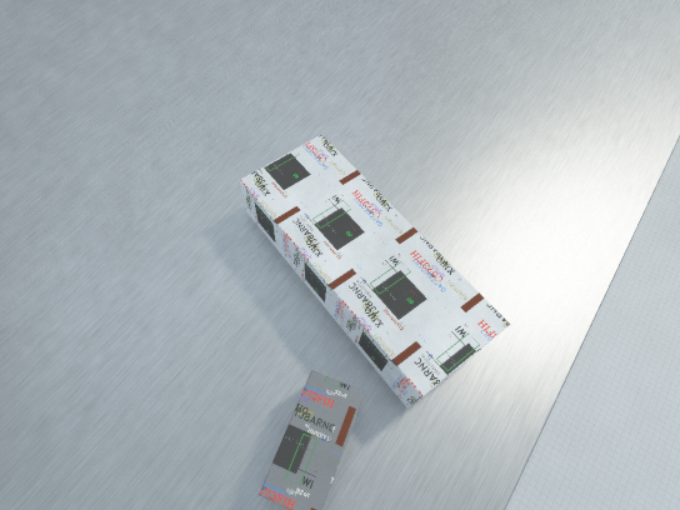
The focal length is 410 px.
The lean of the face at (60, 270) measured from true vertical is 90°.
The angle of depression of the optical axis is 60°.
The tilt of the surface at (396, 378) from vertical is 0°.
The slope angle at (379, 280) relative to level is 0°.
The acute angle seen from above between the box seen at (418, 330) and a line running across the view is 52°.
